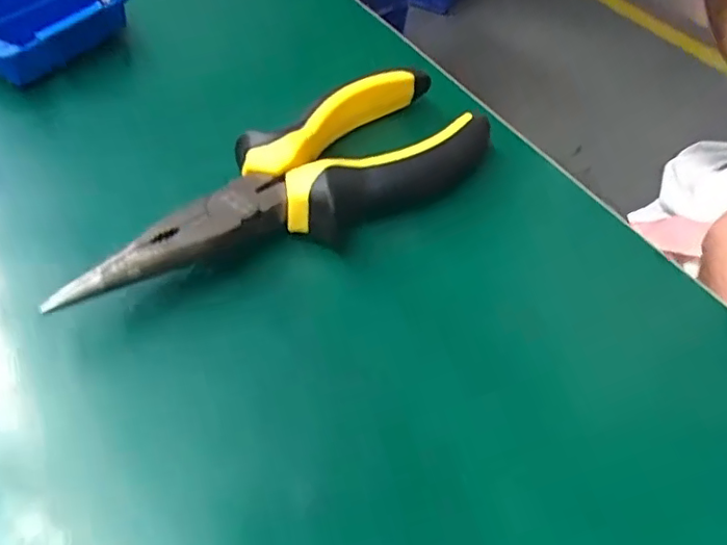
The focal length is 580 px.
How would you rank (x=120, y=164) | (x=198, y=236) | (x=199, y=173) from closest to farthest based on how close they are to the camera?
(x=198, y=236)
(x=120, y=164)
(x=199, y=173)

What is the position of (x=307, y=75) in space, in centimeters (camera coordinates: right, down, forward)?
(-6.9, -23.7, 69.4)

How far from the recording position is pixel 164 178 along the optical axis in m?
0.747

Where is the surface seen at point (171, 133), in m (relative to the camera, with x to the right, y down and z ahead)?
(-0.236, -0.169, 0.697)

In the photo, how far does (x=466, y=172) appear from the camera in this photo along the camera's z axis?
0.684 feet

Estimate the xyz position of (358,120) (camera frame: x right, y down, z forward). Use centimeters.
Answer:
(-0.2, -5.8, 22.1)

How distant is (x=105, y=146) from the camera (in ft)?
2.191

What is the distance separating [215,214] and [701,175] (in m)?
0.393

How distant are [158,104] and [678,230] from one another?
0.539 m

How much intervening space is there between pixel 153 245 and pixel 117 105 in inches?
21.74

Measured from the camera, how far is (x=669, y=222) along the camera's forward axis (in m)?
0.394

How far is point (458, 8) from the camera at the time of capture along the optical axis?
79.39 inches

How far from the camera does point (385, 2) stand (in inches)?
56.47

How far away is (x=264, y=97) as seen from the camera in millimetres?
705

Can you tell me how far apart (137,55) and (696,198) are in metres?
0.519

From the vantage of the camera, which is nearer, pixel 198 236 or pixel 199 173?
pixel 198 236

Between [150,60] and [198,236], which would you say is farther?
[150,60]

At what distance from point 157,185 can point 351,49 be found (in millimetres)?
302

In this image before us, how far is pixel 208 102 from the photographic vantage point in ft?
2.207

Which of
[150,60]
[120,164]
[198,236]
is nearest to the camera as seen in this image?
[198,236]

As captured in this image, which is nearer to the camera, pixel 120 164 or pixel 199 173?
pixel 120 164

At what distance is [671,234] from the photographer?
385 millimetres

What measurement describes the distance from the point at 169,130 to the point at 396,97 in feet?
1.769
